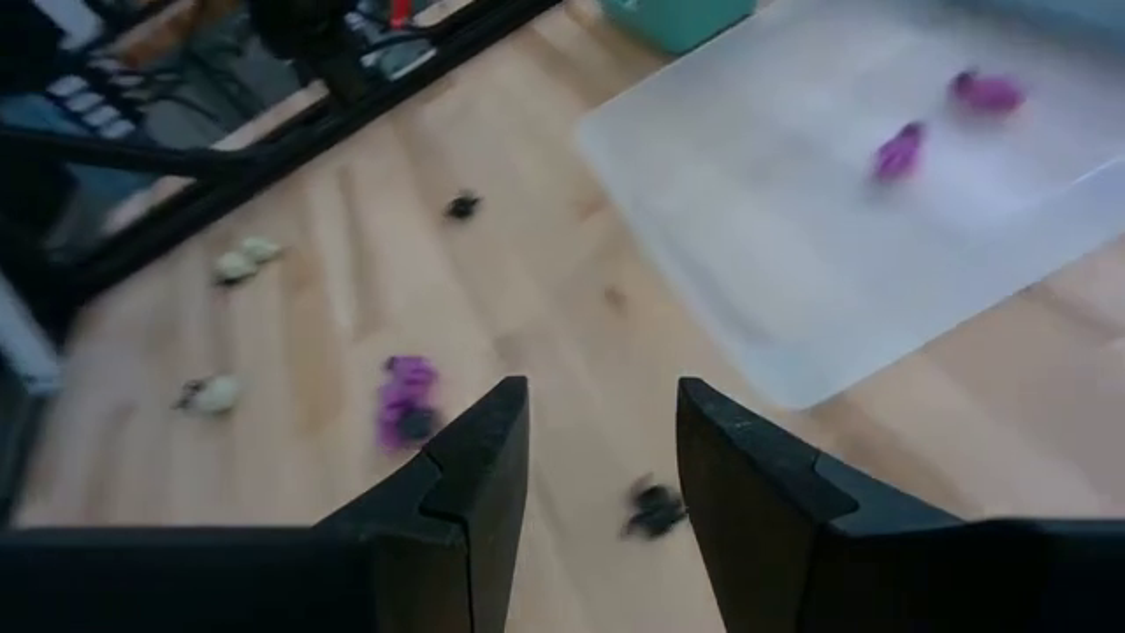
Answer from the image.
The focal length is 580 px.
Could you estimate the x, y, z coordinates of the black spider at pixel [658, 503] relative to the camera? I'd like them in centimetres, and the axes are x right, y down, z forward.
Answer:
(4.3, 7.9, 24.3)
Give the purple skeleton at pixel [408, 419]'s coordinates in the camera frame, in centimetres, with axes x right, y down, z forward.
Answer:
(-8.0, 5.5, 30.9)
